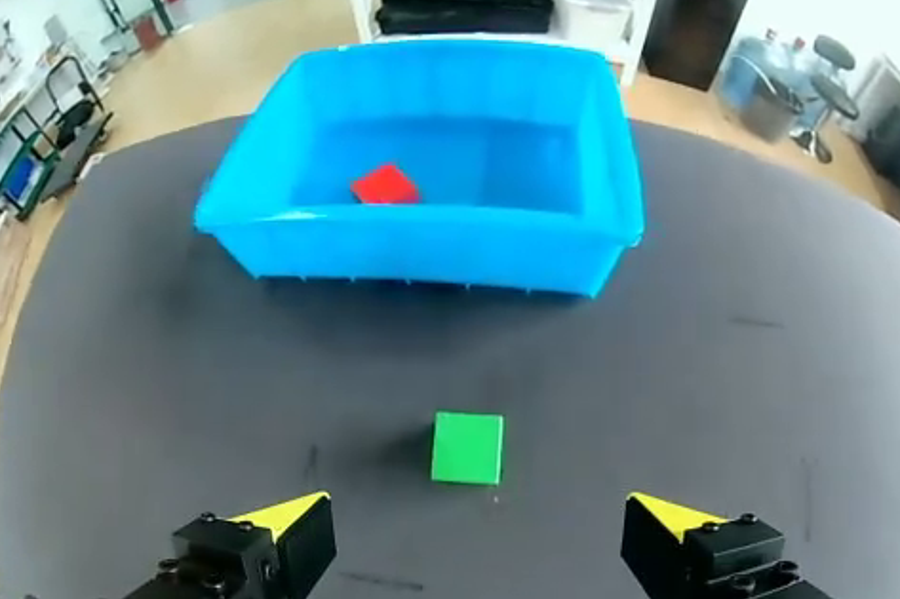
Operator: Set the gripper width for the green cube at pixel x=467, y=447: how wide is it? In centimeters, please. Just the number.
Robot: 3.1
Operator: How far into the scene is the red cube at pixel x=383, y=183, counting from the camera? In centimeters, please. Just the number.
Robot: 21.3
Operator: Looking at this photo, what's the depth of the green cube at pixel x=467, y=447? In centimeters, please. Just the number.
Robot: 17.2
